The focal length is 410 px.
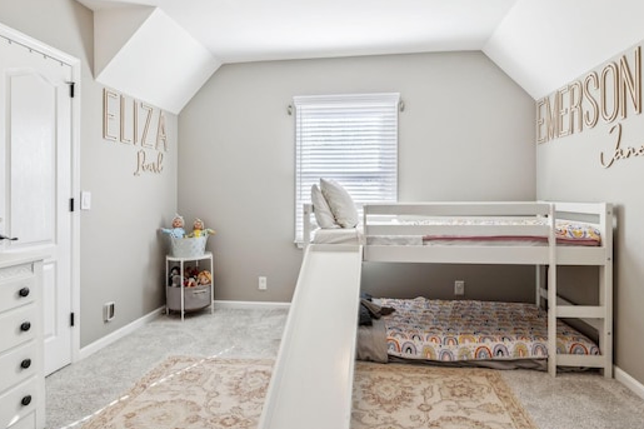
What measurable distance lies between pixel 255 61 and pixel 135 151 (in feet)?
4.90

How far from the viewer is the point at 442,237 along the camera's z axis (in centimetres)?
274

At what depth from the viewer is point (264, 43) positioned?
11.9 ft

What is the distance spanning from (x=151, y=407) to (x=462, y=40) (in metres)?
3.59

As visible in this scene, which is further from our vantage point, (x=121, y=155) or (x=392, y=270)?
(x=392, y=270)

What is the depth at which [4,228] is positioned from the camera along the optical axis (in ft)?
7.75

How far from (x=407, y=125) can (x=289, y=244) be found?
5.38 ft

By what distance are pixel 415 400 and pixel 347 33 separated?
2.79m

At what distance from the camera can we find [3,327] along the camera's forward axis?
1827 mm

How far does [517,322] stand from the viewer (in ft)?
10.5

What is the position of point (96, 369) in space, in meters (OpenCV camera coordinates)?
(-1.48, 1.01, 2.77)

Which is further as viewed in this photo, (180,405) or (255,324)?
(255,324)

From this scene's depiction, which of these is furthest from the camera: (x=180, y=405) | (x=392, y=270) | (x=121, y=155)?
(x=392, y=270)

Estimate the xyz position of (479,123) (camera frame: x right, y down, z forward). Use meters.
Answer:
(1.48, -0.86, 3.85)

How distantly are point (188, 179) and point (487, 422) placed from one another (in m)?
3.38

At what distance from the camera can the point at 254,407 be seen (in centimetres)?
226

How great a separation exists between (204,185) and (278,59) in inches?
58.3

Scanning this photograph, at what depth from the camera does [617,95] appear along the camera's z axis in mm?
2497

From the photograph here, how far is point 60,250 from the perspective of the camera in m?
2.77

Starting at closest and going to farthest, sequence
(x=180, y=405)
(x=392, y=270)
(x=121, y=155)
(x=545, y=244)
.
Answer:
(x=180, y=405), (x=545, y=244), (x=121, y=155), (x=392, y=270)

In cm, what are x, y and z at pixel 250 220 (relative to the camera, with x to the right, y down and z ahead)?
(-72, 6, 419)

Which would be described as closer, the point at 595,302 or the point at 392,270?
the point at 595,302

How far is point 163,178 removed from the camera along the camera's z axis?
3992mm
